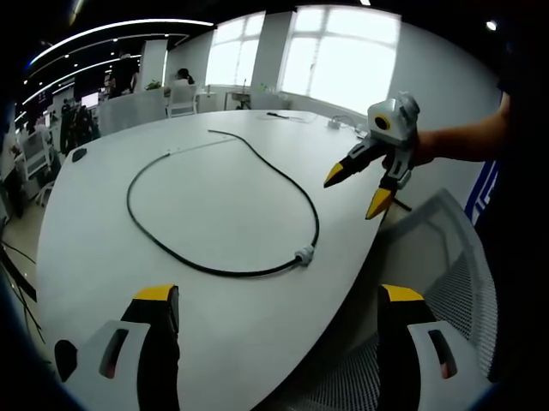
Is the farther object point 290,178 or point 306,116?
point 306,116

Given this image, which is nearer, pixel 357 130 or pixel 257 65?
pixel 357 130

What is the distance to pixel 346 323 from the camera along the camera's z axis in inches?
7.93

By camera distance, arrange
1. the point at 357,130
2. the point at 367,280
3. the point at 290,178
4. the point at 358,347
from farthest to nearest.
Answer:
1. the point at 357,130
2. the point at 290,178
3. the point at 367,280
4. the point at 358,347

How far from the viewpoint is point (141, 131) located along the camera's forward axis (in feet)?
2.131

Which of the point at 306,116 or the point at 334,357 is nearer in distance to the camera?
the point at 334,357

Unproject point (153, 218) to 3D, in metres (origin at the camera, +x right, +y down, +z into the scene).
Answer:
(-0.222, 0.019, 0.271)

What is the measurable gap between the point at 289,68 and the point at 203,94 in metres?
1.742

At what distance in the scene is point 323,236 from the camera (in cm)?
32.0

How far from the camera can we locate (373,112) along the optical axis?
21.6 centimetres

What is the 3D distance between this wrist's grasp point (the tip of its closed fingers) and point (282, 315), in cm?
10.7

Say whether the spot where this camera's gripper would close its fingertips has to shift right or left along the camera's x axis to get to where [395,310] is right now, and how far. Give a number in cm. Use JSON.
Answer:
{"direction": "right", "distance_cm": 5.6}

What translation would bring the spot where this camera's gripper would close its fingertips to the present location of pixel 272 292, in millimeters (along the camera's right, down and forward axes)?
(-10, 51, 102)

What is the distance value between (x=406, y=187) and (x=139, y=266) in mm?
2665

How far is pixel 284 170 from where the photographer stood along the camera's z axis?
0.503 m

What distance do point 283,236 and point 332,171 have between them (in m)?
0.138

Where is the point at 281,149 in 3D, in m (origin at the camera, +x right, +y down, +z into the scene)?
(0.015, -0.217, 0.647)

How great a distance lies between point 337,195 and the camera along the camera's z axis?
45.0 centimetres

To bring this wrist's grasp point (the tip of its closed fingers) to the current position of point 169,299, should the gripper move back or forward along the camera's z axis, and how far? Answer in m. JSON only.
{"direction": "back", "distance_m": 0.042}

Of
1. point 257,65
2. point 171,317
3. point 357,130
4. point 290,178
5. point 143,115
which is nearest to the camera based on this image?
point 171,317

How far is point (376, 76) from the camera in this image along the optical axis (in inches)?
65.05

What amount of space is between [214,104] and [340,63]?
2564 mm

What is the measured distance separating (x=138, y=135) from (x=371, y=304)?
984 millimetres

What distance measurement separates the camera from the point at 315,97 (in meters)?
2.373

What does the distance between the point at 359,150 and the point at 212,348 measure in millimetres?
353

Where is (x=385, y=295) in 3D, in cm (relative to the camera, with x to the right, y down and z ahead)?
(6.3, 5.2, 8.4)

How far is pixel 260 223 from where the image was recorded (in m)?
0.318
